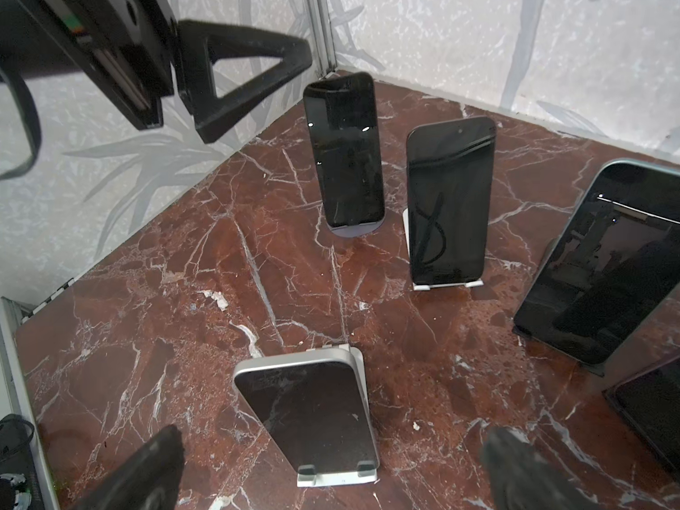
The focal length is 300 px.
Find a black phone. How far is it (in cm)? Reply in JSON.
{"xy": [341, 98], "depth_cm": 29.9}
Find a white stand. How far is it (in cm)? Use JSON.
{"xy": [475, 282], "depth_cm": 30.7}
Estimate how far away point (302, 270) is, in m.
0.39
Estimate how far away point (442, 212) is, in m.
0.28
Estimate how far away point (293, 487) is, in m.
0.27
